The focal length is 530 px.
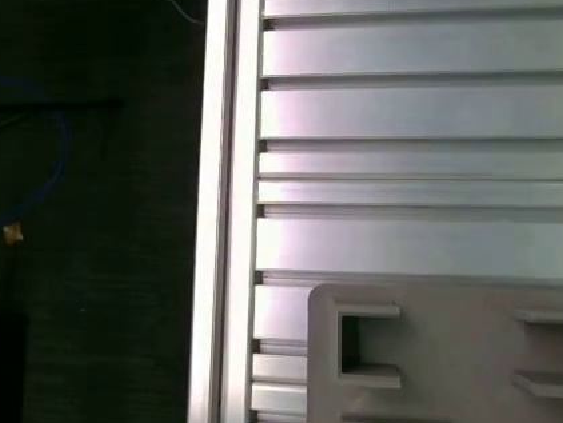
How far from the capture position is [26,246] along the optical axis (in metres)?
1.16

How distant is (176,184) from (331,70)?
2.869 feet

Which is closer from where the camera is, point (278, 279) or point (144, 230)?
point (278, 279)

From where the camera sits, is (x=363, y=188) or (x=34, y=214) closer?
(x=363, y=188)

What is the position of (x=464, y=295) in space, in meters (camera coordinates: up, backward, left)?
(-0.046, -0.295, -0.100)

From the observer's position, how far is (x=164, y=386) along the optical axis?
111.4cm

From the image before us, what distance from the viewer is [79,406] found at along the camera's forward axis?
1.13 m

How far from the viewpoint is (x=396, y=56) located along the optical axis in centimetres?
31.0

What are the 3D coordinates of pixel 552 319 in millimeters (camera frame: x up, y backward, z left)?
(-52, -261, -131)

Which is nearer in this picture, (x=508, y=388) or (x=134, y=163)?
(x=508, y=388)

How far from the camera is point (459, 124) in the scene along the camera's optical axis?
30.6 cm

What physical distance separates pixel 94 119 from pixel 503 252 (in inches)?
41.44

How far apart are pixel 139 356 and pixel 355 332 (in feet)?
3.05

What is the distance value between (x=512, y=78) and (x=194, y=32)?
99.0cm

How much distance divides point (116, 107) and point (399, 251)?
39.50 inches

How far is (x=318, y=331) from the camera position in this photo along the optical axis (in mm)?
298

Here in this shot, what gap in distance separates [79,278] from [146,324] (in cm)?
18.3

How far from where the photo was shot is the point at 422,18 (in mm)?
310

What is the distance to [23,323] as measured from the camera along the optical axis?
1144mm

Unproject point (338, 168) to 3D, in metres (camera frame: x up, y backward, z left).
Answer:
(0.025, -0.310, -0.033)

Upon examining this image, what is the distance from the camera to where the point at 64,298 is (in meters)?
1.15
